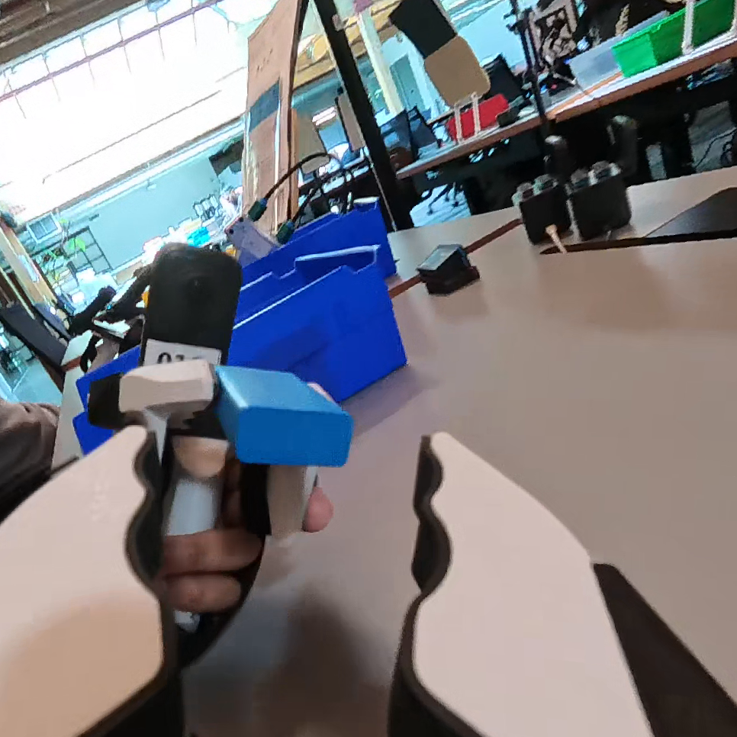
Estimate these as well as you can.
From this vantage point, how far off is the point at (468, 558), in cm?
9.2
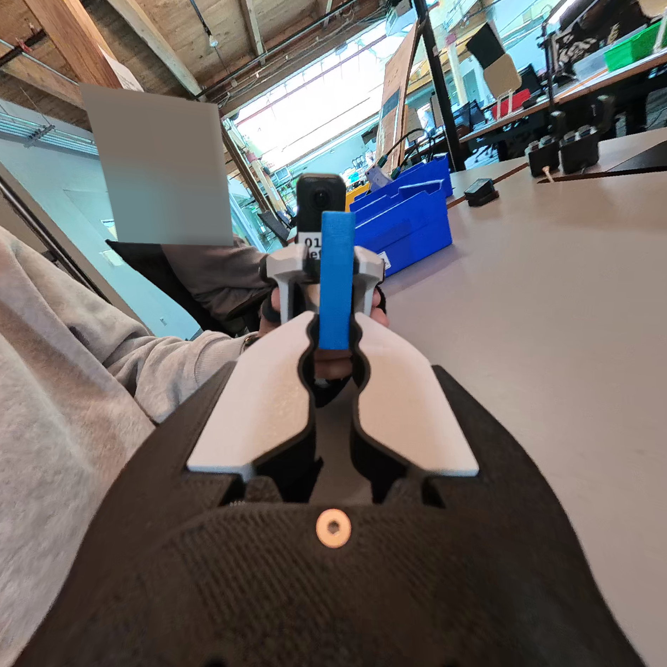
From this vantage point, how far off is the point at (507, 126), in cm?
223.2
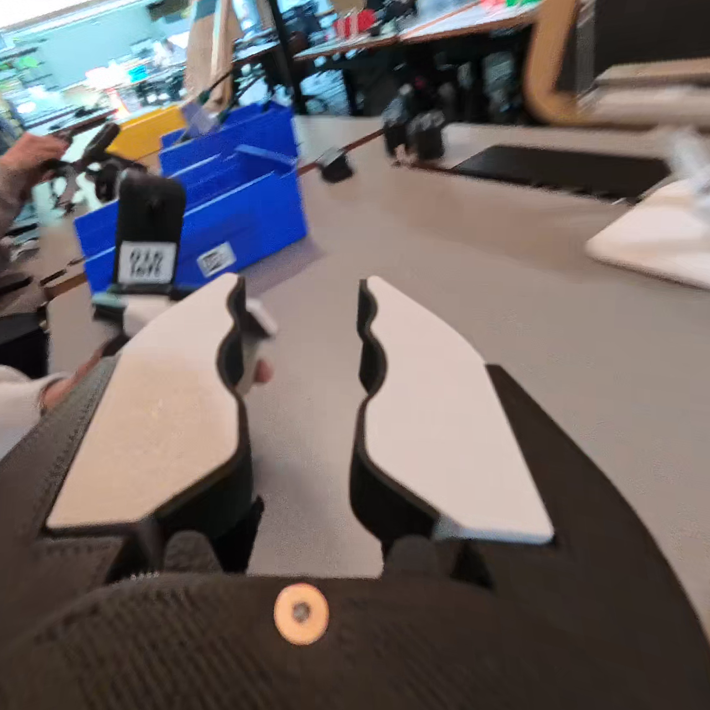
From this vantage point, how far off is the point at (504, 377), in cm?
9.7
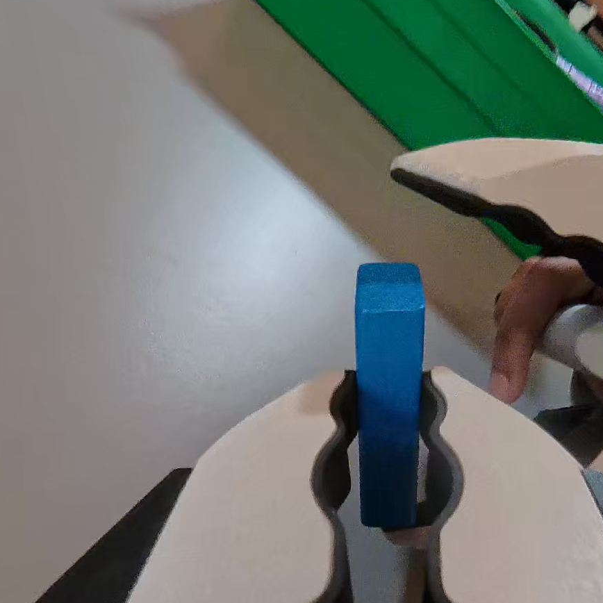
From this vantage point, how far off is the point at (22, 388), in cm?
16.5
